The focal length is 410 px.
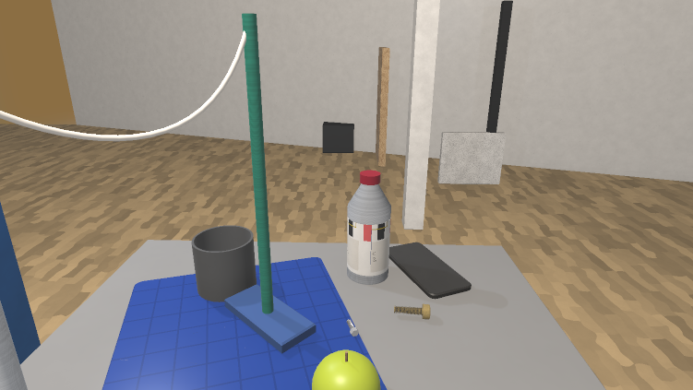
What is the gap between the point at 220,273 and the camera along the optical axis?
55.9cm

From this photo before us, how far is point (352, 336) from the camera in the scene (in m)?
0.513

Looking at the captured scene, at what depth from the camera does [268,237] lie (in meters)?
0.494

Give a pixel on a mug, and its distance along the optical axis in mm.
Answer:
(223,265), 556 mm

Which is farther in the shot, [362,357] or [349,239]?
[349,239]

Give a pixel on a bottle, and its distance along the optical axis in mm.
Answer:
[368,231], 590 mm

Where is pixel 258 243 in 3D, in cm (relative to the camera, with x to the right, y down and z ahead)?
(-10.6, 5.8, 49.5)

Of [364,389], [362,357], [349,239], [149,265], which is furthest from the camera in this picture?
[149,265]

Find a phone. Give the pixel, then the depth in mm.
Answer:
[428, 270], 645 mm

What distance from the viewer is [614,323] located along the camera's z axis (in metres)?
1.570

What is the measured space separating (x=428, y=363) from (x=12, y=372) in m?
0.391

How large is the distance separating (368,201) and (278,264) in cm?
19.7

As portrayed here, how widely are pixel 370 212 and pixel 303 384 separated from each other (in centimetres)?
23.7

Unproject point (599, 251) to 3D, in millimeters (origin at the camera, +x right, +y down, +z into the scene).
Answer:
(1244, 277, 2088)

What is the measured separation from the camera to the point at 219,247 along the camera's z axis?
0.631 meters

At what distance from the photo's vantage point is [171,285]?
61.1 cm

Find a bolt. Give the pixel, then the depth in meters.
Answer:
(414, 311), 0.545 meters

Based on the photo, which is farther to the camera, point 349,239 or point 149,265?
point 149,265

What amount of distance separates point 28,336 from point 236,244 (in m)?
0.539

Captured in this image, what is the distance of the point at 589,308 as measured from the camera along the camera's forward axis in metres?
1.651

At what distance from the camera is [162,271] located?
0.648 metres
